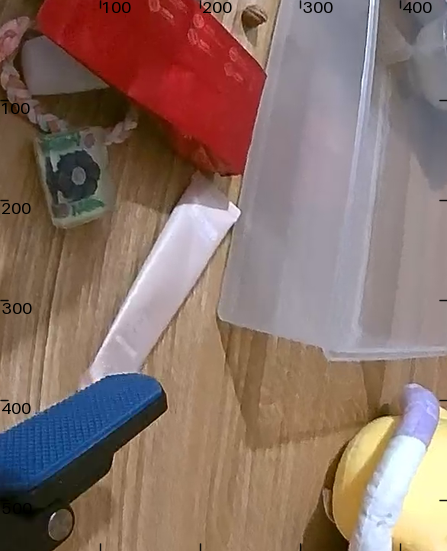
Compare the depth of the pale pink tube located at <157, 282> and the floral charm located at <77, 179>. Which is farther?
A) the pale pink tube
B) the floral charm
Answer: A) the pale pink tube
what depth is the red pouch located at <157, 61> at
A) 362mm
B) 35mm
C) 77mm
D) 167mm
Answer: D) 167mm
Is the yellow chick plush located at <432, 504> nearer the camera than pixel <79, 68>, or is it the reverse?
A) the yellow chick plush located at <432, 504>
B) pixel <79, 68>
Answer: B) pixel <79, 68>
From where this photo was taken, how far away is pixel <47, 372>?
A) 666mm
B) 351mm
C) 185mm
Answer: C) 185mm
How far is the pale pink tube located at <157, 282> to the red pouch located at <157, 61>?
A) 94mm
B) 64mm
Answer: A) 94mm
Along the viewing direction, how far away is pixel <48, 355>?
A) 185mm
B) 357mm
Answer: A) 185mm
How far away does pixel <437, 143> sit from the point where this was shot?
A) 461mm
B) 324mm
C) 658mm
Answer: B) 324mm
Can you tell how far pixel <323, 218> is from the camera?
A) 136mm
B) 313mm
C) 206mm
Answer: C) 206mm
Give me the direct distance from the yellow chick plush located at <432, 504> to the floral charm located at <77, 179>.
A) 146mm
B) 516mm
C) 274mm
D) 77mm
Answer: C) 274mm
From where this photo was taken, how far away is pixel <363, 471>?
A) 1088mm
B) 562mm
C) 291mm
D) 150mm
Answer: C) 291mm
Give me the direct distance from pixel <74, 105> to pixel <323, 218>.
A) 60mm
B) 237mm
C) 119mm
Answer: C) 119mm
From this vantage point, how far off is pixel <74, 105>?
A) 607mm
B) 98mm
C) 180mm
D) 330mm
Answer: C) 180mm
